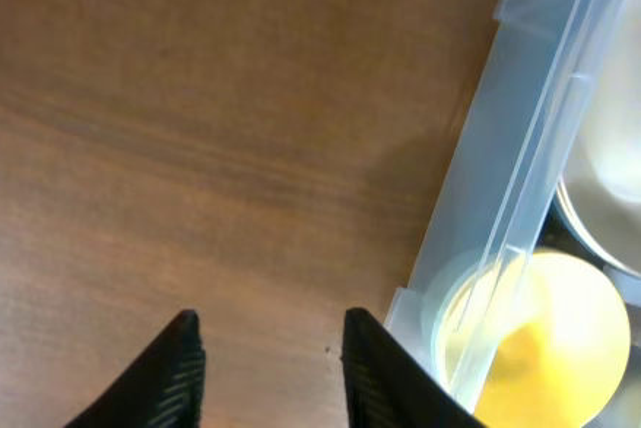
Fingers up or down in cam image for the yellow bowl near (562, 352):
down
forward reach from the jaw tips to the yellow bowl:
0.15 m
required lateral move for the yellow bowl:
right
